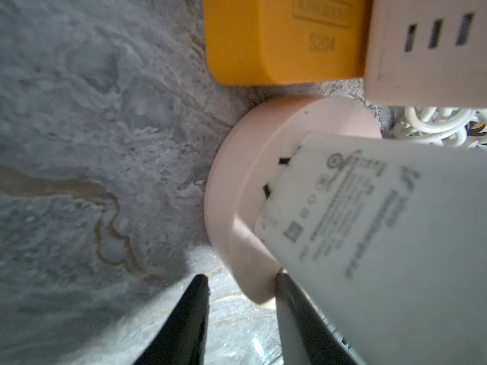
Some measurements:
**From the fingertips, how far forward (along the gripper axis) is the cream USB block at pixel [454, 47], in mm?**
9 mm forward.

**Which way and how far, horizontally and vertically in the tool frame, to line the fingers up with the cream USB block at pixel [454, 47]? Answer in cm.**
Shift 6.4 cm to the right and 9.2 cm up.

